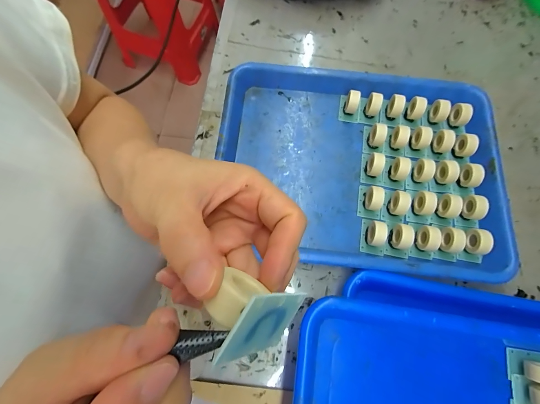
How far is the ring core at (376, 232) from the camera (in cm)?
29.2
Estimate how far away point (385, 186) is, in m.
0.300
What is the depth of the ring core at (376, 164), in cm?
31.5
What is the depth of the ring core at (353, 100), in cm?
34.2
